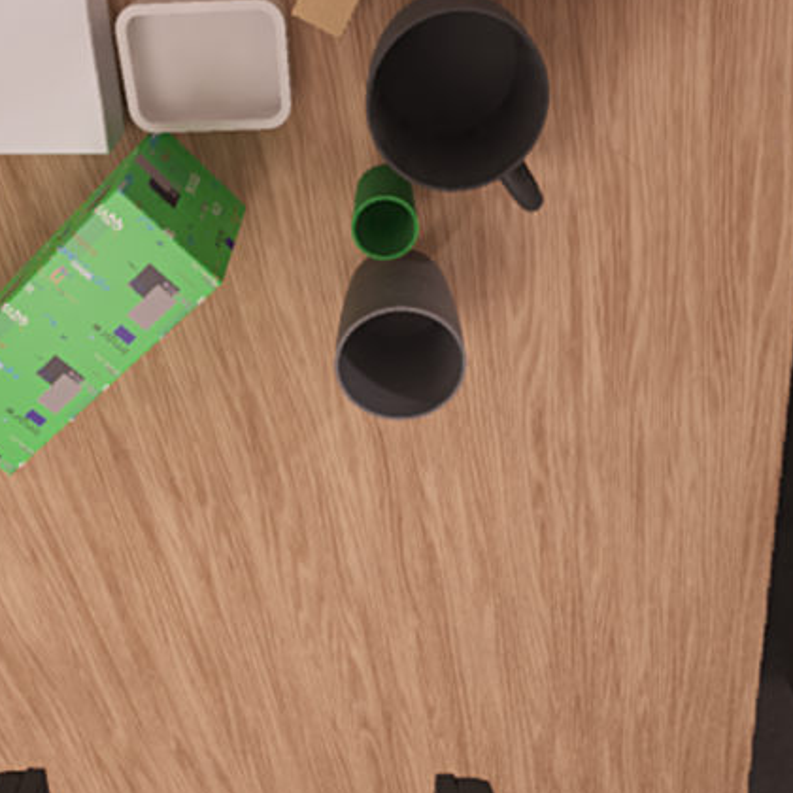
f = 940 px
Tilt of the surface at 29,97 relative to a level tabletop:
0°
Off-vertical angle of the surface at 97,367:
90°
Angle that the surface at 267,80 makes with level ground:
0°
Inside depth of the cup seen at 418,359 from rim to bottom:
7.0 cm
